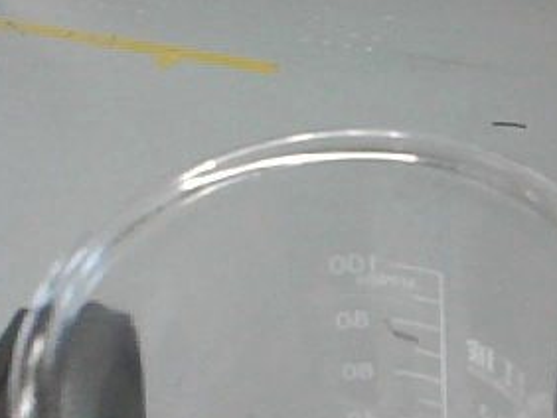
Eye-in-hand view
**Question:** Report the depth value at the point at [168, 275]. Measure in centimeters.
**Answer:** 13.9 centimeters.

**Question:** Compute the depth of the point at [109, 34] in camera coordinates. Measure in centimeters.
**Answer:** 237.9 centimeters.

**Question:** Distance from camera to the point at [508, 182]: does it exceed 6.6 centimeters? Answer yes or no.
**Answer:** Yes.

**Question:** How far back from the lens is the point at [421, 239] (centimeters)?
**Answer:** 13.9 centimeters.

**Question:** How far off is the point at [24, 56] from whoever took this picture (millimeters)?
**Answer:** 2319 millimeters.

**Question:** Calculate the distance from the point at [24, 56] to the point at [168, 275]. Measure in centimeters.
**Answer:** 228.5 centimeters.

